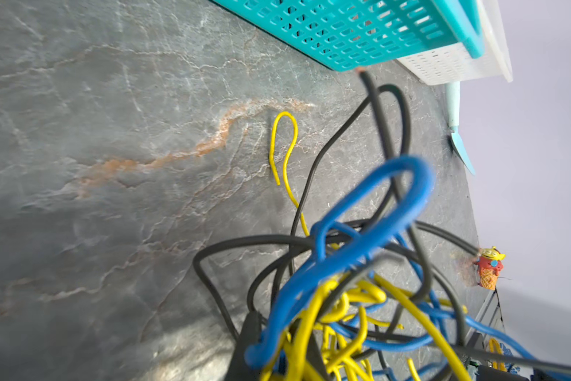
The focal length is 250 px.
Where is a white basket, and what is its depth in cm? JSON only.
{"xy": [444, 65], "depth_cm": 34.0}
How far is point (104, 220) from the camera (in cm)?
10.6
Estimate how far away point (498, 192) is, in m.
0.51
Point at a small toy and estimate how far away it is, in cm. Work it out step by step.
Position in the image: (488, 262)
Edges: (481, 286), (495, 247)
Size in pixels = √((495 − 481)² + (286 − 247)²) = 41 px
Physical size ≈ 7.3 cm
Depth = focal length × physical size ÷ size in pixels = 250 × 7.3 ÷ 41 = 44.5 cm
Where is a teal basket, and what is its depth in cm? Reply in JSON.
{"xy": [354, 19], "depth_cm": 15.9}
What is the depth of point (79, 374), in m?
0.09
